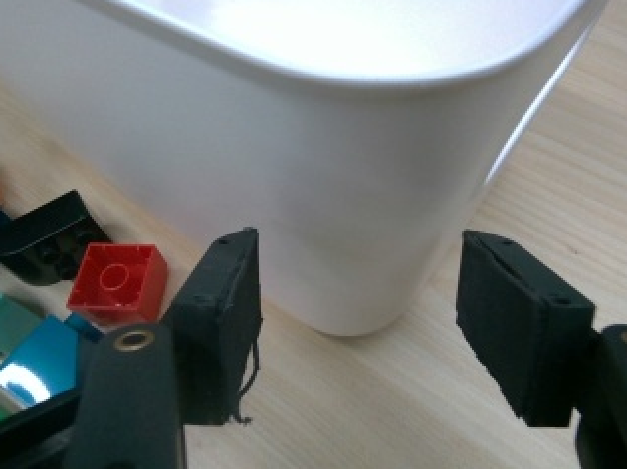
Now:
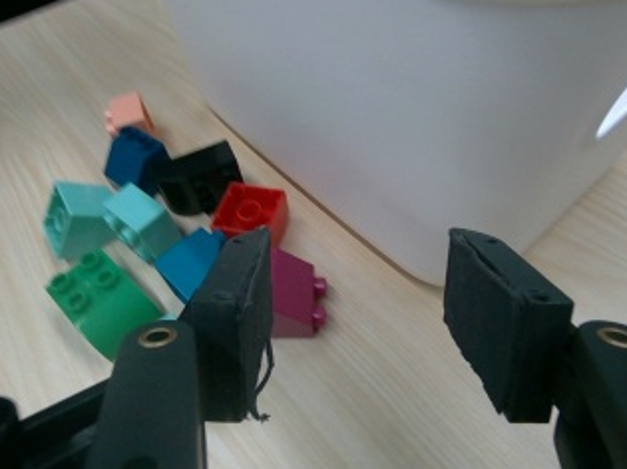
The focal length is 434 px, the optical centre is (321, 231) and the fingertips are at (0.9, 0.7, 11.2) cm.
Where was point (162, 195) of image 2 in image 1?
[3, 269]
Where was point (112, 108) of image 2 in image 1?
out of view
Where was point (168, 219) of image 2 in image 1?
[10, 305]
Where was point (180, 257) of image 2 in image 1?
[38, 349]
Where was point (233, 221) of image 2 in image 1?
[98, 293]
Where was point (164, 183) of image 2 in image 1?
[1, 256]
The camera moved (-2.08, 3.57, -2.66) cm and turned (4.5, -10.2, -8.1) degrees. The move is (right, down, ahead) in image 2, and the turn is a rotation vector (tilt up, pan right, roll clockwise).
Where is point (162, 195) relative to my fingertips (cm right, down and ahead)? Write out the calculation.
Same point in image 1: (3, 269)
Lens distortion: small
With the camera's turn undone = (3, 269) rotated by (-4.5, 10.2, 8.1) degrees = (103, 262)
Disparity in y = 262 - 195 = 67 px
Pixels from centre = 262 - 231 = 31 px
Depth = (focal length × move down - pixels from centre × move ahead) / disparity = (434 × 3.57 - 31 × (-2.66)) / 67 = (1549.38 - (-82.46)) / 67 = 1631.84 / 67 = 24.4 cm
Right of the camera = (x - centre x) × depth / focal length = (162 - 321) × 24.4 / 434 = -8.9 cm
Down from the camera = (y - centre y) × depth / focal length = (195 - 231) × 24.4 / 434 = -2.0 cm
From the fingertips = (right, down, depth) - fingertips = (-8.9, -2.0, 24.4) - (0.9, 0.7, 11.2) = (-9.8, -2.7, 13.2) cm
Between the fingers? no
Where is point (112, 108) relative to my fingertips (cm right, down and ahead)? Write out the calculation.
Same point in image 1: out of view, so can't triangulate
Depth ≈ 27.6 cm
Right of the camera = (x - centre x) × depth / focal length = (112 - 321) × 27.6 / 434 = -13.3 cm
Down from the camera = (y - centre y) × depth / focal length = (108 - 231) × 27.6 / 434 = -7.8 cm
From the fingertips = (right, down, depth) - fingertips = (-13.3, -7.8, 27.6) - (0.9, 0.7, 11.2) = (-14.2, -8.5, 16.4) cm
Between the fingers? no
